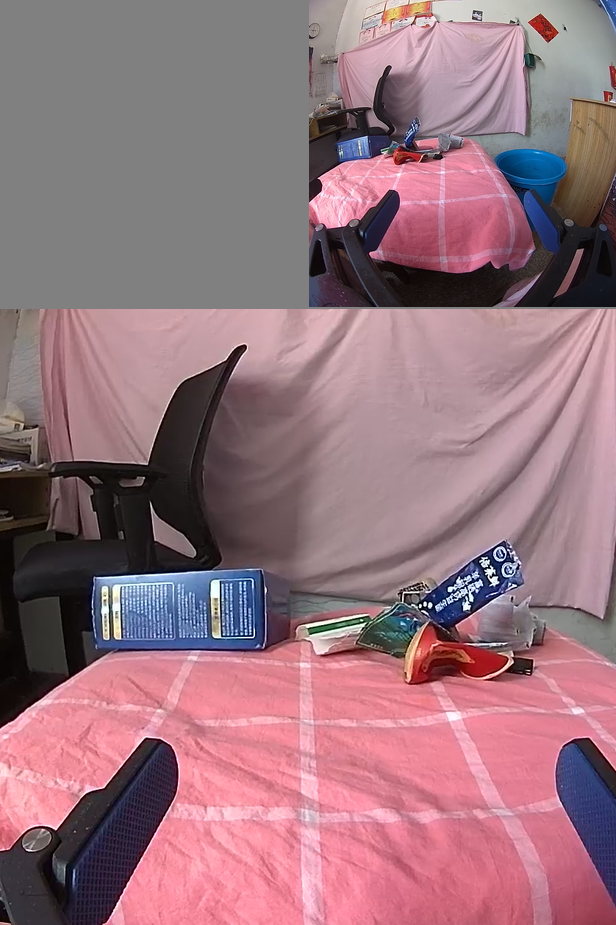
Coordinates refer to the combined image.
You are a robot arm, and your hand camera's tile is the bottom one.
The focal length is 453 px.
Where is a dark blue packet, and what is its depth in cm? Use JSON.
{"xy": [474, 585], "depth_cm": 35.3}
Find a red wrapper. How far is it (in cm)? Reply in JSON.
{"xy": [452, 663], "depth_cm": 36.4}
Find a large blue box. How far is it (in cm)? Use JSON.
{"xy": [191, 609], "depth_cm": 39.9}
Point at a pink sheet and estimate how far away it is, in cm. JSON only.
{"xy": [338, 428], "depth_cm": 118.1}
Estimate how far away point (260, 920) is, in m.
0.162
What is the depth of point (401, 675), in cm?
37.5
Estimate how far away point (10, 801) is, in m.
0.176
